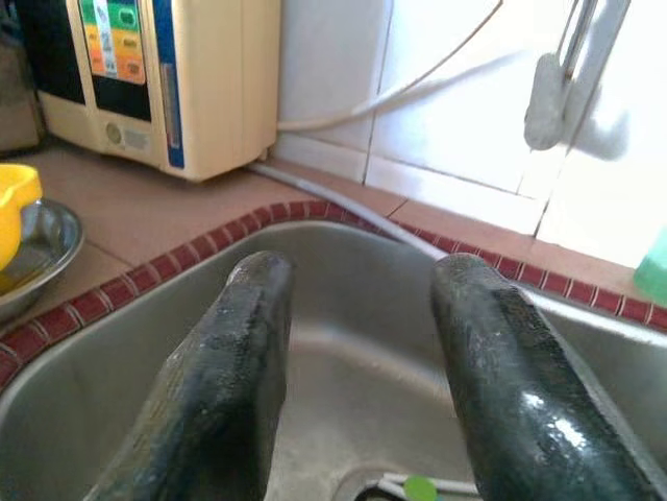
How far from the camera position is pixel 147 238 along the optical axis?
32.8 cm

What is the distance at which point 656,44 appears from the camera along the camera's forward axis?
320 millimetres

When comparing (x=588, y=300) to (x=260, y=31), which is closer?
(x=588, y=300)

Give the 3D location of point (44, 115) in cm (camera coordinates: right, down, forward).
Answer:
(-30.9, -13.7, 44.0)

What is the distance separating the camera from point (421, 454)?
1.215 ft

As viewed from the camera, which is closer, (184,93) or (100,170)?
(184,93)

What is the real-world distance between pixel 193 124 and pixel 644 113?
1.236 feet

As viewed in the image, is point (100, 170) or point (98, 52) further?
point (100, 170)

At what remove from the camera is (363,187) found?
1.551 feet

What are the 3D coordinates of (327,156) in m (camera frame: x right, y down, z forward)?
(-0.007, -0.103, 0.490)

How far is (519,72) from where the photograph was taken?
14.50 inches

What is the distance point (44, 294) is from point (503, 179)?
389mm

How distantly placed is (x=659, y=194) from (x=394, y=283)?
0.238 meters

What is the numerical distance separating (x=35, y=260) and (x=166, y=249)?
83mm

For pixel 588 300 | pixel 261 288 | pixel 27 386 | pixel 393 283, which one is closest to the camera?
pixel 261 288

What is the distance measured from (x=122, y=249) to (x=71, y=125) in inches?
7.92

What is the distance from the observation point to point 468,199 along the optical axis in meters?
0.431

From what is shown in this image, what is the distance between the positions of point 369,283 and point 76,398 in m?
0.255

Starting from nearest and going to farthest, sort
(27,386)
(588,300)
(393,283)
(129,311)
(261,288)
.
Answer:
(261,288) → (27,386) → (129,311) → (588,300) → (393,283)

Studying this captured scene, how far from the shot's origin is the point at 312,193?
43.8 centimetres

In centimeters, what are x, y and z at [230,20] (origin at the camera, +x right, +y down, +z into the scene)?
(-8.9, -19.3, 35.8)

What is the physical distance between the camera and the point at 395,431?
0.387 metres

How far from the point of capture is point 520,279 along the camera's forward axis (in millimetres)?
351
